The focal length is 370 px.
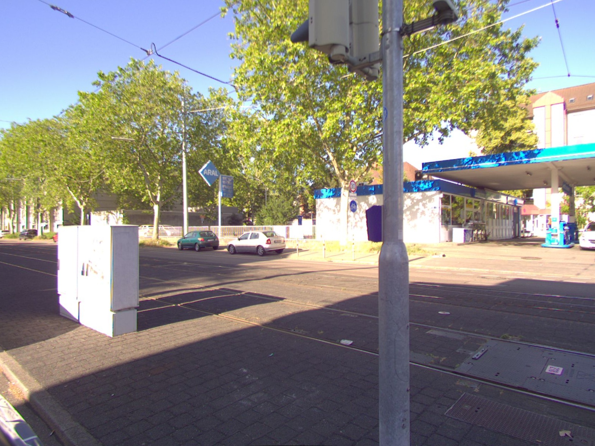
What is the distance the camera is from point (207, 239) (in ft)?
84.2

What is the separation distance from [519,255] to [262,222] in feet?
79.1

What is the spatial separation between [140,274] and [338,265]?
1074 centimetres

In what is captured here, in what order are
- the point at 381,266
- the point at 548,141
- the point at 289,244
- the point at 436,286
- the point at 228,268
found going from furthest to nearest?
the point at 548,141 → the point at 289,244 → the point at 381,266 → the point at 228,268 → the point at 436,286

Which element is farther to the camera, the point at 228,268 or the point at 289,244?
the point at 289,244

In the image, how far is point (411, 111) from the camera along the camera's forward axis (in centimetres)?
196

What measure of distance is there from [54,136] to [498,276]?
46323 millimetres

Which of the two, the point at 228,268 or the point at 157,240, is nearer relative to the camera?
the point at 228,268

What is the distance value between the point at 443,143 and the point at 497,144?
34051 mm

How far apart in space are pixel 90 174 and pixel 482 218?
1507 inches

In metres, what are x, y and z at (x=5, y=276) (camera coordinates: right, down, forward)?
(-8.73, 1.56, 11.00)

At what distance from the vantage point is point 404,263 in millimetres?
16050

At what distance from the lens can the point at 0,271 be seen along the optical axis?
41.0ft

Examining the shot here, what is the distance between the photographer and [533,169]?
22420 mm

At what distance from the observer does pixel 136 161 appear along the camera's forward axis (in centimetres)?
3500

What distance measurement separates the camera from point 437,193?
22.9 m

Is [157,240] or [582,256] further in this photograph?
[157,240]

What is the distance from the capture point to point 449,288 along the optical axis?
27.1 ft

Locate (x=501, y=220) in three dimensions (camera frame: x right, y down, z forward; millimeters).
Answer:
(18911, -260, 34602)

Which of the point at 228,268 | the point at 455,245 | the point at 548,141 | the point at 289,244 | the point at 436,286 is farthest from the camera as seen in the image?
the point at 548,141

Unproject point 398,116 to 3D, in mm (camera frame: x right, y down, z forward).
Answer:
(508, -525, 1877)

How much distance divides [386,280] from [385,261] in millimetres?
7739

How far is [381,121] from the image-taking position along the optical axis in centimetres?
190
